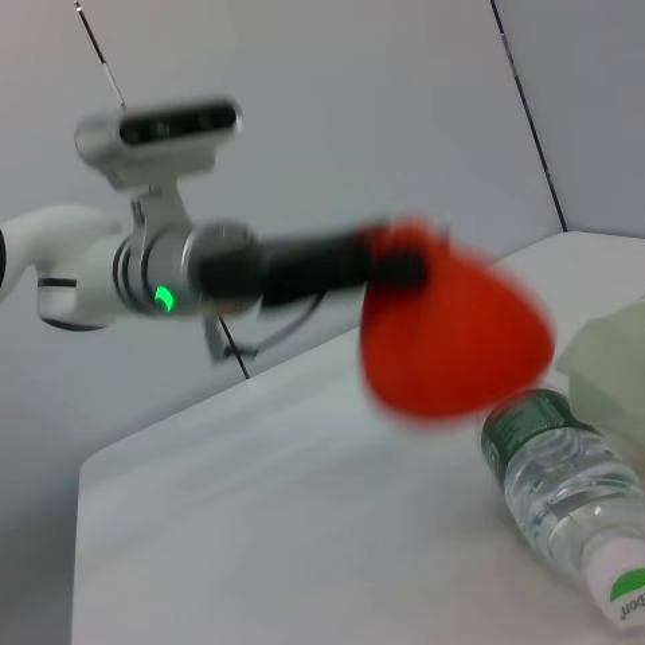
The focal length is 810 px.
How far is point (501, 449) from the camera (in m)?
0.42
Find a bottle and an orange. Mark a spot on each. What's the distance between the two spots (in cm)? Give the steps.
Bottle: at (567, 499), depth ≈ 36.1 cm
Orange: at (453, 336), depth ≈ 37.5 cm
Offset in the image plane ≈ 8.6 cm
Depth offset = 37.5 − 36.1 = 1.4 cm
Straight-line distance = √(offset in the image plane² + depth offset²) = √(8.6² + 1.4²) = 8.7 cm
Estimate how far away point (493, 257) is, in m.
0.91
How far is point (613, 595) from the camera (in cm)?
32.0
